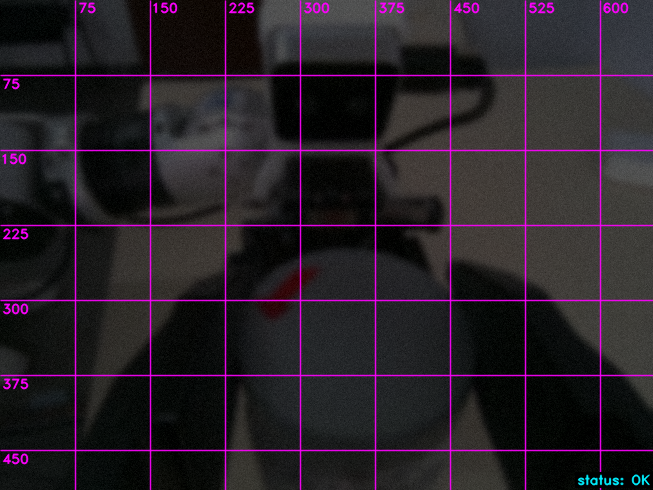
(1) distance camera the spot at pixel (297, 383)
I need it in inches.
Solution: 3.1
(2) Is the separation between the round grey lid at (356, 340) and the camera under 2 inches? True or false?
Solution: False
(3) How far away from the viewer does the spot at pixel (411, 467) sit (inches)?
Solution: 3.2
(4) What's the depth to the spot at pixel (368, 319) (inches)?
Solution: 3.5
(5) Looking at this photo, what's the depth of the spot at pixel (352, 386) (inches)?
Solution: 3.1
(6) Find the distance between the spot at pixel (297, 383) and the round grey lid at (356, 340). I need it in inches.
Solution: 0.6
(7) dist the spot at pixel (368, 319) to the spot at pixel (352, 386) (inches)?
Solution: 0.6
